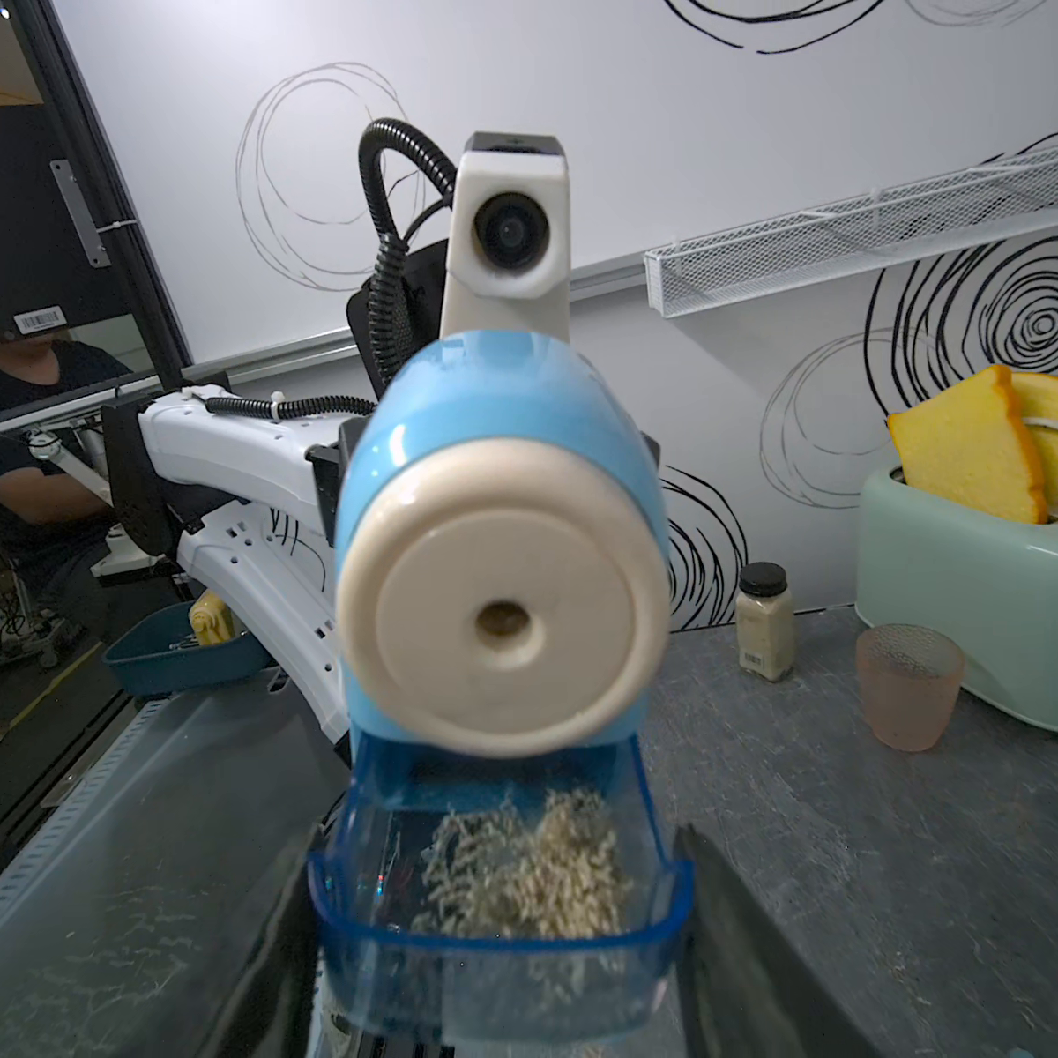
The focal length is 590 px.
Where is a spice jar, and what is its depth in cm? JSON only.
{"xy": [766, 632], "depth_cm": 57.9}
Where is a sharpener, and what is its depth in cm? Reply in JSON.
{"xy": [497, 513], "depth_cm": 7.8}
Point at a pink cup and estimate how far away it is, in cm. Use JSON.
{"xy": [907, 685], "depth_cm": 47.0}
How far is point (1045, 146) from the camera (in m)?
0.559
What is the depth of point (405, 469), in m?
0.084
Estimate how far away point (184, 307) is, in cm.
67.2
